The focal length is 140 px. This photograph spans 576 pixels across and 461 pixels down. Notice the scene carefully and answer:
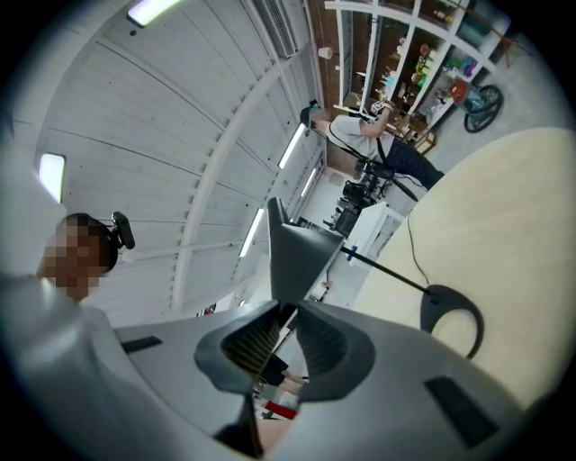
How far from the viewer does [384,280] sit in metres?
0.52

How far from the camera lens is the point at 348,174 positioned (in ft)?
15.29

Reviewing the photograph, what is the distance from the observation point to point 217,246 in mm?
2711

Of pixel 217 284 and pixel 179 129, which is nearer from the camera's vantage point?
pixel 179 129

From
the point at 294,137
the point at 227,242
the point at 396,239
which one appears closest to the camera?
the point at 396,239

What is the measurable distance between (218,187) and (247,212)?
1178 millimetres

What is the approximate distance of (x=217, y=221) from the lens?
2399 mm

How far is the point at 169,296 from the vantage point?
6.262 feet

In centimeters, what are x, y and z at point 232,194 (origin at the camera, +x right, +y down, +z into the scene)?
(-109.8, -73.9, 244.0)

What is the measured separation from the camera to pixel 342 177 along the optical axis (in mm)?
4744

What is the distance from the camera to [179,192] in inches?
57.39

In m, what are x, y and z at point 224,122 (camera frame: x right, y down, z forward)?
(-0.912, -1.560, 1.470)

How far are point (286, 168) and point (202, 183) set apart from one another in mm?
2500

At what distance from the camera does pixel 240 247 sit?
3673 mm

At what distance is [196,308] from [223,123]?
11.889 ft

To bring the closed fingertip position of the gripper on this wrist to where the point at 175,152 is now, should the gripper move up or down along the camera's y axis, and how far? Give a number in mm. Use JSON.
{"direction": "up", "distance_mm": 987}

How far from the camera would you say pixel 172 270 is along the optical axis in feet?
5.99

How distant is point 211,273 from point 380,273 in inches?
133.13

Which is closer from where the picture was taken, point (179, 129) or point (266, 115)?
point (179, 129)

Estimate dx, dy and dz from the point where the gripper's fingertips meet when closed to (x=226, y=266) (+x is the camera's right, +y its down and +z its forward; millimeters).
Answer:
(-1709, 838, 3312)

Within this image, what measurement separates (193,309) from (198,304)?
0.18 meters

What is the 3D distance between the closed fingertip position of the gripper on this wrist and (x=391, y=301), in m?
0.52

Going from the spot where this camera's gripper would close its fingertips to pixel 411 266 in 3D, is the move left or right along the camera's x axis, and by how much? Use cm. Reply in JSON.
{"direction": "right", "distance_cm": 44.8}

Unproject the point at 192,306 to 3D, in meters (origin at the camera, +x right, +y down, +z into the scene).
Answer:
(-2.214, 1.667, 2.458)

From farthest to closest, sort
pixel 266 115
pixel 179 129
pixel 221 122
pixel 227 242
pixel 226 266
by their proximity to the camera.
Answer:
pixel 226 266
pixel 227 242
pixel 266 115
pixel 221 122
pixel 179 129

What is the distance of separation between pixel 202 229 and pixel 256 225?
3.654 ft

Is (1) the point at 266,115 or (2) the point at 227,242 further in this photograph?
(2) the point at 227,242
